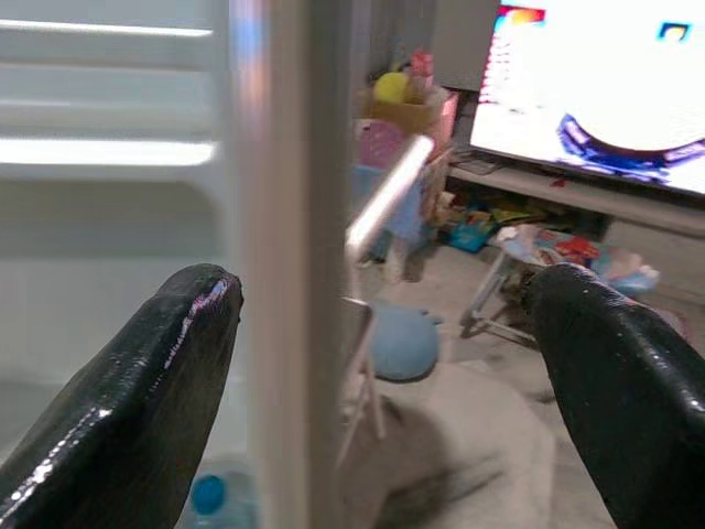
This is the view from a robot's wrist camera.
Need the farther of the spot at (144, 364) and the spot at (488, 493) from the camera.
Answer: spot at (488, 493)
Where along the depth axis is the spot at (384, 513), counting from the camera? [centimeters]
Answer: 92.5
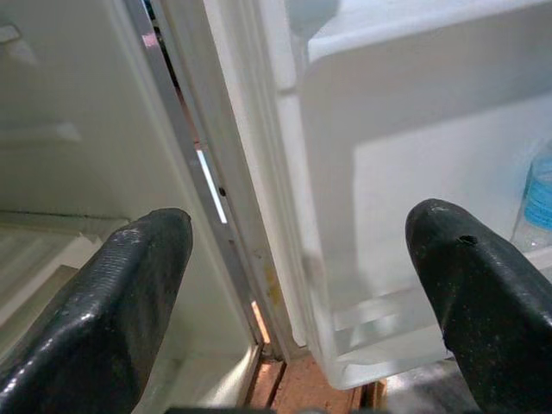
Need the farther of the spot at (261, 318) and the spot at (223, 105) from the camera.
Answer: spot at (261, 318)
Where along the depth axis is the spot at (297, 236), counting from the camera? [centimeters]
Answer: 24.2
